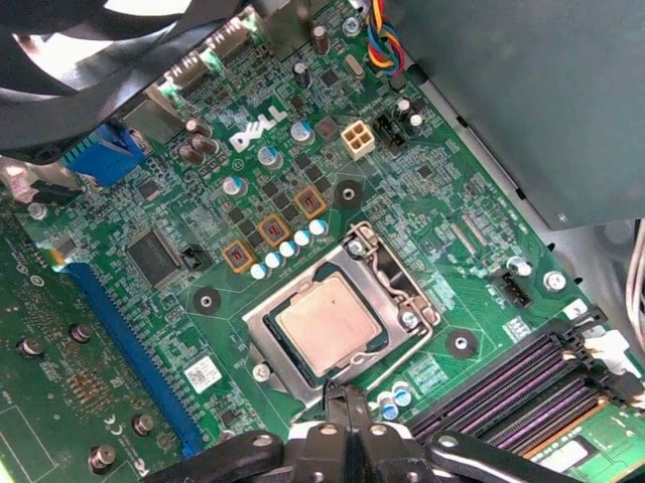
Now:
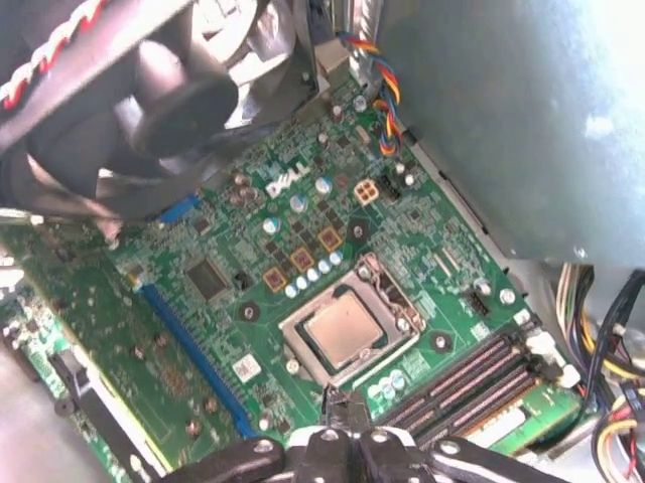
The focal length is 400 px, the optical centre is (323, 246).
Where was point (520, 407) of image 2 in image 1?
[578, 437]
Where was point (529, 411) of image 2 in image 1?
[593, 443]
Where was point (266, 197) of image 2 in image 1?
[230, 152]
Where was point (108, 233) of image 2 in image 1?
[17, 192]
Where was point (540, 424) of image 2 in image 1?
[613, 464]
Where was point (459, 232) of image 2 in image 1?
[485, 195]
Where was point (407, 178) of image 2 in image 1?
[413, 117]
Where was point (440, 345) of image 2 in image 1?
[461, 348]
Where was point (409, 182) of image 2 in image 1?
[416, 122]
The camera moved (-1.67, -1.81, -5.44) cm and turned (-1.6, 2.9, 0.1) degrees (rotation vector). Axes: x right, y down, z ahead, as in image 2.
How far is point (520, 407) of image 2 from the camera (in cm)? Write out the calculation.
Same point in image 1: (578, 437)
Lens distortion: small
With the camera's turn undone = (578, 437) rotated by (1.6, -2.9, -0.1) degrees = (548, 418)
Parallax in x = 548 - 520 = 28 px
Pixels from centre = 548 - 323 = 225 px
Depth = (focal length × move right - pixels from centre × move ahead) / parallax = (400 × (-1.67) - 225 × (-5.44)) / 28 = (-668 - (-1224)) / 28 = 556 / 28 = 19.9 cm
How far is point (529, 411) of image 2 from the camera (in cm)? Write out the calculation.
Same point in image 1: (593, 443)
Lens distortion: small
With the camera's turn undone = (593, 443) rotated by (1.6, -2.9, -0.1) degrees = (562, 423)
Parallax in x = 562 - 529 = 33 px
Pixels from centre = 562 - 323 = 239 px
Depth = (focal length × move right - pixels from centre × move ahead) / parallax = (400 × (-1.67) - 239 × (-5.44)) / 33 = (-668 - (-1300.16)) / 33 = 632.16 / 33 = 19.2 cm
